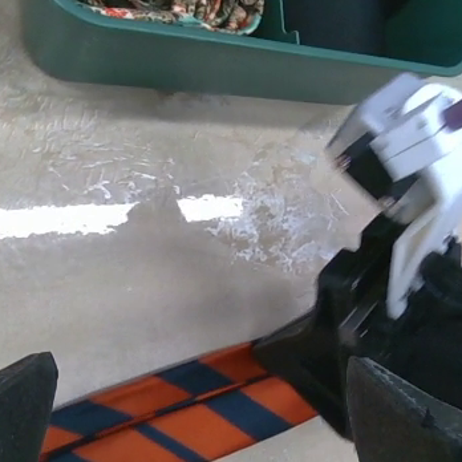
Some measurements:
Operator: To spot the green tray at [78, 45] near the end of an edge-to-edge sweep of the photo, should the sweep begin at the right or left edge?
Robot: right
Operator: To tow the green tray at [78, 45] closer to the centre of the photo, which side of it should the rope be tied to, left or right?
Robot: right
